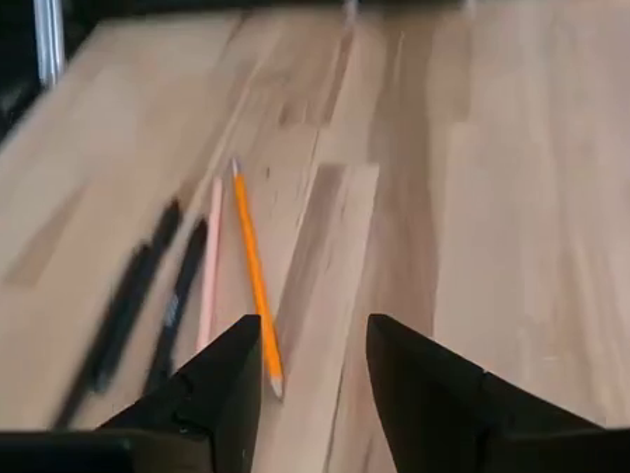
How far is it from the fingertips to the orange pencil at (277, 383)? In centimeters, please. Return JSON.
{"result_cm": 14.5}
